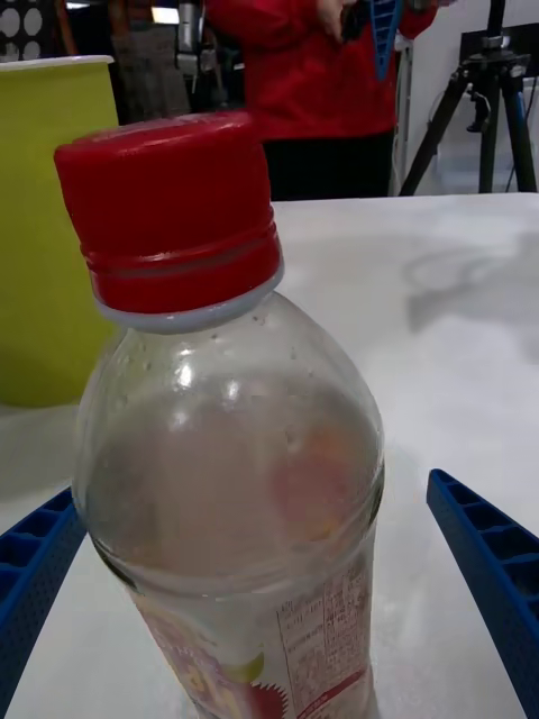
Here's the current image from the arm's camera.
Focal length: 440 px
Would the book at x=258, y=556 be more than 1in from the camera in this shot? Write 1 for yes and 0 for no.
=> I don't see any book in this image.
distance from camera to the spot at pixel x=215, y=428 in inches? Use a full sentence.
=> The camera sees the spot at pixel x=215, y=428 at a depth of 2.9in.
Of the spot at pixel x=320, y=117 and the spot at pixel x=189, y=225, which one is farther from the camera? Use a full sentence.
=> Checking the spot at pixel x=189, y=225 against the spot at pixel x=320, y=117, the farther from the camera turns out to be the spot at pixel x=320, y=117.
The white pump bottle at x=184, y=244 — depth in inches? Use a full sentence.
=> The camera can't see the white pump bottle from here.
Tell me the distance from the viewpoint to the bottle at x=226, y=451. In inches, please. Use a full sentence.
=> The z-distance from the camera to the bottle at x=226, y=451 is 2.9in.
